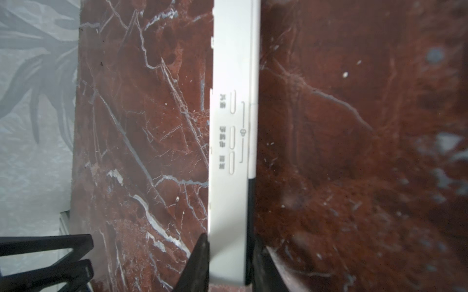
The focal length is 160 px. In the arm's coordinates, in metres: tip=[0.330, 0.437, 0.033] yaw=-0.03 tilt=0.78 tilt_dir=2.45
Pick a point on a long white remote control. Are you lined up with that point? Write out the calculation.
Long white remote control: at (233, 126)
Where the gripper would land if it went straight down: (226, 241)
Error right in the image ~ 0.012 m
Error up in the image ~ 0.059 m
Image right, in the arm's axes = (cos(yaw), sin(yaw)) = (cos(-0.03), sin(-0.03)) = (1.000, -0.030)
Image up, in the arm's axes = (-sin(yaw), cos(yaw)) = (0.030, 1.000)
Move = error right * image right + error up * image up = 0.012 * (1.000, -0.030) + 0.059 * (0.030, 1.000) = (0.014, 0.059) m
Target = tip + move = (0.330, 0.437) + (0.014, 0.059) = (0.344, 0.496) m
Length of the move = sqrt(0.014**2 + 0.059**2) = 0.061 m
Lined up (within 0.02 m)? 0.061 >= 0.02, so no
